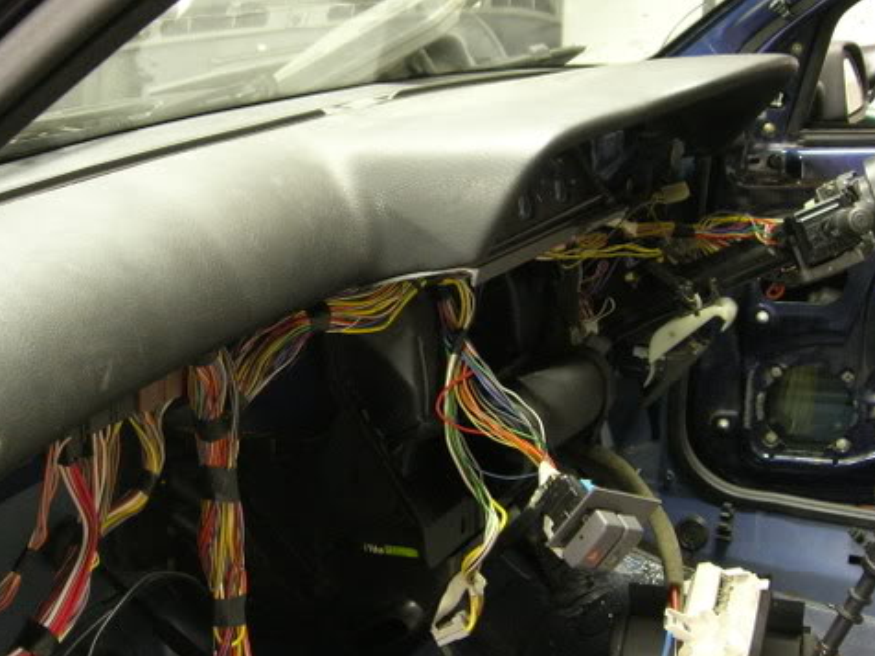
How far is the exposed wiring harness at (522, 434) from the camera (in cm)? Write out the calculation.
Endpoints: (460, 279), (446, 646)
Physical span ≈ 35.7 cm
Span in the image = √((460 - 446)² + (646 - 279)²) = 367 px
Focal length ≈ 1290 px
Depth = focal length × physical span / span in the image = 1290 × 35.7 / 367 = 125.5 cm
